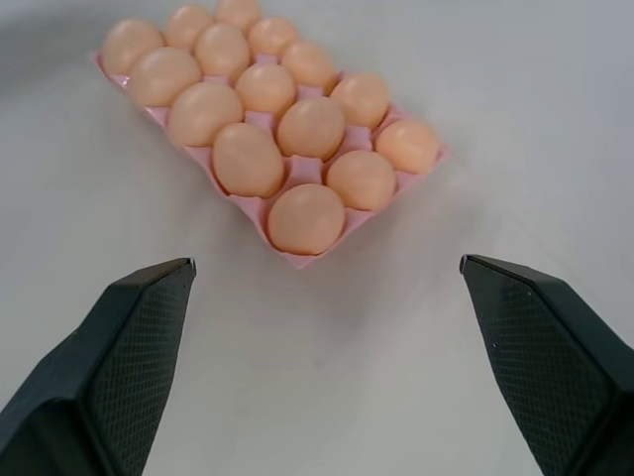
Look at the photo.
Estimate the distance between the camera and the spot at column 559, row 374.
0.064 m
For this image, determine the depth of the spot at column 353, row 123.
0.239 m
What's the range from the camera to the spot at column 122, row 66?
0.252 m
What distance is the spot at column 130, row 67 from the camera at?
0.254 m
How far from the camera would you say the spot at column 147, row 292 is?
0.071 m
please estimate depth for the spot at column 152, row 298
0.073 m
The spot at column 523, row 347 — depth?
0.074 m
